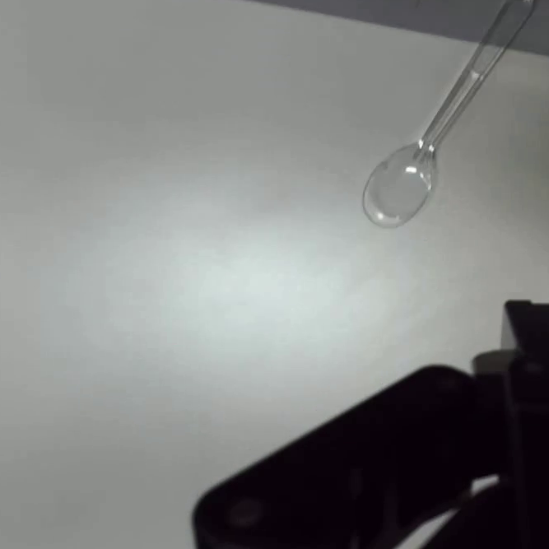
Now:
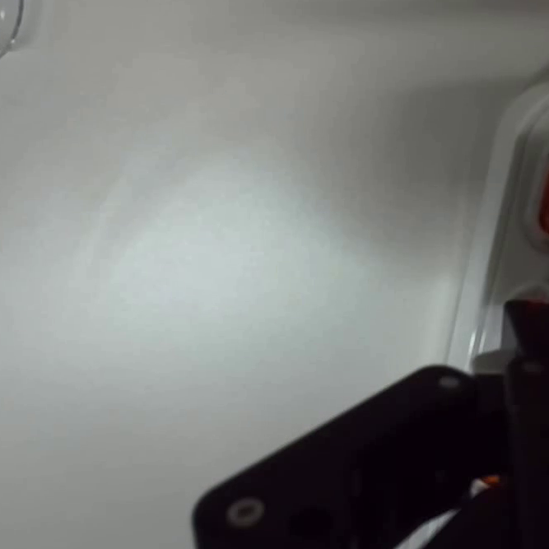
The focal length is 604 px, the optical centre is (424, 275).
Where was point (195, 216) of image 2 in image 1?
[464, 343]
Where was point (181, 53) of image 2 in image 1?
[500, 247]
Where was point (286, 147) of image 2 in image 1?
hidden
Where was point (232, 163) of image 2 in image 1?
hidden
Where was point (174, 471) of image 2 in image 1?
hidden
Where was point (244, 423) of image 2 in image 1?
hidden
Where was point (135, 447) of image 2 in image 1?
hidden
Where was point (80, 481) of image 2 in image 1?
hidden
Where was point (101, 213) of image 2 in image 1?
[406, 322]
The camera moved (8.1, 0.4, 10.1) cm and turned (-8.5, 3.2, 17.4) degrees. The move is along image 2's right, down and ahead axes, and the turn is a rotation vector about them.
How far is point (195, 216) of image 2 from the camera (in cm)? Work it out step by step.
In image 1: (464, 343)
Lens distortion: small
Corrected for the turn = (464, 343) rotated by (8.5, -3.2, -17.4) degrees = (435, 245)
Shift in x = 435 − 195 = 240 px
Pixels from centre = 435 − 424 = 11 px
Depth = (focal length × move right − pixels from centre × move ahead) / shift = (604 × 8.1 − 11 × 10.1) / 240 = (4892.4 − 111.1) / 240 = 4781.3 / 240 = 19.9 cm
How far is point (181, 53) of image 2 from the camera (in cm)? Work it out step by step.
In image 1: (500, 247)
Lens distortion: small
Corrected for the turn = (500, 247) rotated by (8.5, -3.2, -17.4) degrees = (442, 141)
Shift in x = 442 − 181 = 261 px
Pixels from centre = 442 − 424 = 18 px
Depth = (focal length × move right − pixels from centre × move ahead) / shift = (604 × 8.1 − 18 × 10.1) / 261 = (4892.4 − 181.8) / 261 = 4710.6 / 261 = 18.0 cm
